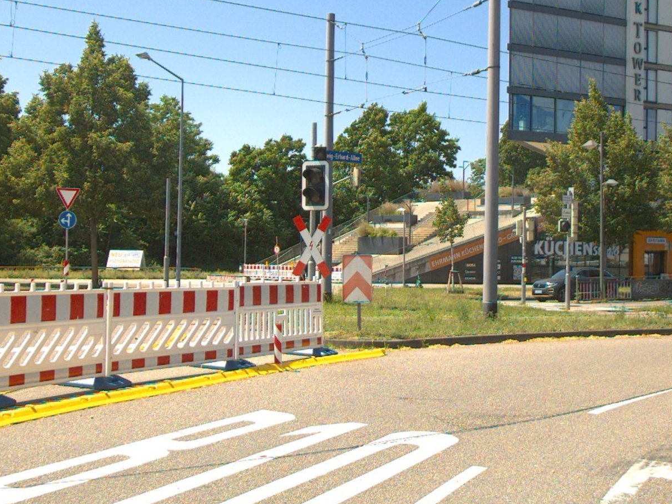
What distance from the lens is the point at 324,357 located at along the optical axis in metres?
12.4

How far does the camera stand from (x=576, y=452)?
24.0ft

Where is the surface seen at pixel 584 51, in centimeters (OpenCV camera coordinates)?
(1834, -1410, 6617)

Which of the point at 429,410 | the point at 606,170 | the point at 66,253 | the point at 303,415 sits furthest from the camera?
the point at 66,253

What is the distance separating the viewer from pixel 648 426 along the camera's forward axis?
28.5 feet

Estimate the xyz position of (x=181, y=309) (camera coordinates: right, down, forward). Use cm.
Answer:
(-185, 66, 1084)

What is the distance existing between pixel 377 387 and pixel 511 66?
478 inches

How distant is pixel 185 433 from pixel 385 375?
14.5ft

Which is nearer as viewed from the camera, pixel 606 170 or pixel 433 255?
pixel 606 170

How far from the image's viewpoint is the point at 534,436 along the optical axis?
789cm

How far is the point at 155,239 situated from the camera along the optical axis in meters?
77.2

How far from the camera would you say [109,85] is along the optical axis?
4483 cm

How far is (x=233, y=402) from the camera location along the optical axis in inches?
360

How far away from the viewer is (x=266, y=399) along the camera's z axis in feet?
30.8

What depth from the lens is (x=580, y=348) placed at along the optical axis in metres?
15.7

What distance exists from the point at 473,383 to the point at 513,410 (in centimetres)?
177

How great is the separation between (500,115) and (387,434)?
14.2m

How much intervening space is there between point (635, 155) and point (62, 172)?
2958 centimetres

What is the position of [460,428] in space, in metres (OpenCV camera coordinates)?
(1.11, 1.51, 8.07)

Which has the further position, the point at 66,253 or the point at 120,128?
the point at 66,253

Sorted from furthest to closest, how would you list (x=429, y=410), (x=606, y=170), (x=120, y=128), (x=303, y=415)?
(x=606, y=170)
(x=120, y=128)
(x=429, y=410)
(x=303, y=415)

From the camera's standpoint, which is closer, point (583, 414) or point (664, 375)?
point (583, 414)

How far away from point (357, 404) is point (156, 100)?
128 ft
